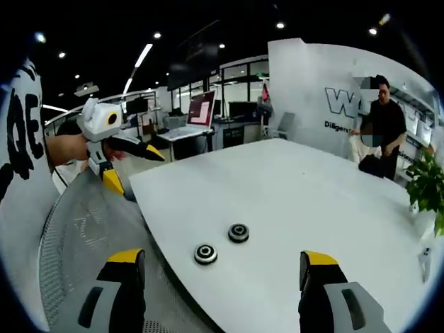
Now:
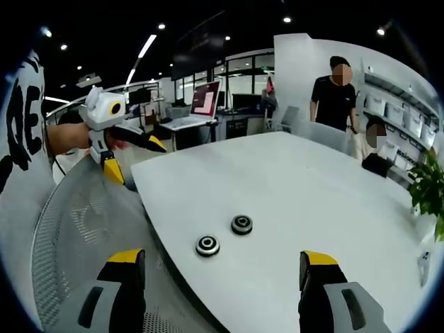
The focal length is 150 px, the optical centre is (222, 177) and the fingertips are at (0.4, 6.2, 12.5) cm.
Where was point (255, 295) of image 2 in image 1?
[253, 302]
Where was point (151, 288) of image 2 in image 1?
[152, 296]
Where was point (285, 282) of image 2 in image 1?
[283, 287]
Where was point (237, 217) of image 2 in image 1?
[234, 226]
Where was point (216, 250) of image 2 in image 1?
[214, 258]
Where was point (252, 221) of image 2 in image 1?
[248, 229]
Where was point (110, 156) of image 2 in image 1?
[108, 166]
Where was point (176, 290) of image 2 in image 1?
[176, 296]
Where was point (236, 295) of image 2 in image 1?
[234, 302]
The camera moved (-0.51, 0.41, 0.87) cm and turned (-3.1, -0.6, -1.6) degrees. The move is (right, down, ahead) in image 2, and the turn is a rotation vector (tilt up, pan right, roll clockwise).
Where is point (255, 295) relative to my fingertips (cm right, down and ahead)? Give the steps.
In image 1: (253, 302)
Lens distortion: too large to triangulate
Estimated depth ~ 17.1 cm
Right of the camera ~ 4.9 cm
Down from the camera ~ 17.8 cm
From the fingertips = (right, down, depth) - fingertips = (4.9, 17.8, 17.1) - (0.4, 6.2, 12.5) = (4.5, 11.6, 4.6) cm
If I closed now, would that point be between the fingertips? no
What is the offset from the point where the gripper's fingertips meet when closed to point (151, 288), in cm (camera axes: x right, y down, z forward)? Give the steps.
In image 1: (152, 296)
Lens distortion: too large to triangulate
Estimated depth ~ 16.2 cm
Right of the camera ~ -10.9 cm
Down from the camera ~ 16.8 cm
From the fingertips = (right, down, depth) - fingertips = (-10.9, 16.8, 16.2) - (0.4, 6.2, 12.5) = (-11.3, 10.6, 3.7) cm
If I closed now, would that point be between the fingertips? no
